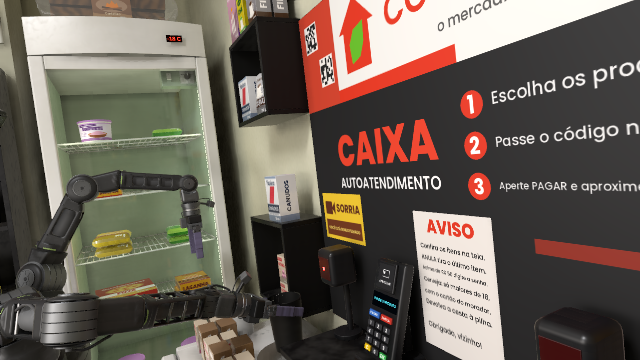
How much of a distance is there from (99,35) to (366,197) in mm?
1415

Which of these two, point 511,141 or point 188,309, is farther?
point 188,309

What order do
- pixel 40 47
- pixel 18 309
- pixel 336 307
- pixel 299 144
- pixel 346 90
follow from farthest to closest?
pixel 40 47 → pixel 299 144 → pixel 336 307 → pixel 346 90 → pixel 18 309

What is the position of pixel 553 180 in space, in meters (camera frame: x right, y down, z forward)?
(0.349, 0.001, 0.604)

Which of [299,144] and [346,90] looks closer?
[346,90]

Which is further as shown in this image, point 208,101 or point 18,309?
point 208,101

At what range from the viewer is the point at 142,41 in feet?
5.900

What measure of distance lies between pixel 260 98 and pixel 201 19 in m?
1.422

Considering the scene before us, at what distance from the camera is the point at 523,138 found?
2.096 ft

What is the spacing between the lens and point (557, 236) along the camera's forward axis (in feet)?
2.000

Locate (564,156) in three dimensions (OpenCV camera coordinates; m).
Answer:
(0.354, -0.034, 0.585)

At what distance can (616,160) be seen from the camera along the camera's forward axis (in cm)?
52.5

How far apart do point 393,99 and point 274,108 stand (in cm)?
45.6

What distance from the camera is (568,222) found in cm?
59.2

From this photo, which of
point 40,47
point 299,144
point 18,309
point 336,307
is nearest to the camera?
point 18,309

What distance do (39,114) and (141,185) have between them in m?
0.640

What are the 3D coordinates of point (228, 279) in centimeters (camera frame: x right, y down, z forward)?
(-45.2, 49.2, 199.9)

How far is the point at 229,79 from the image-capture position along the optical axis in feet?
6.835

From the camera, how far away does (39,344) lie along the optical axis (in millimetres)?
960

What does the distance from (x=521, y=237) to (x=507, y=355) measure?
0.740 ft

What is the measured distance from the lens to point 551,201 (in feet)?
2.004

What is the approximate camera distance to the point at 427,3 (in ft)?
2.569

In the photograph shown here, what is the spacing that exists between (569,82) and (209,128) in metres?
1.657
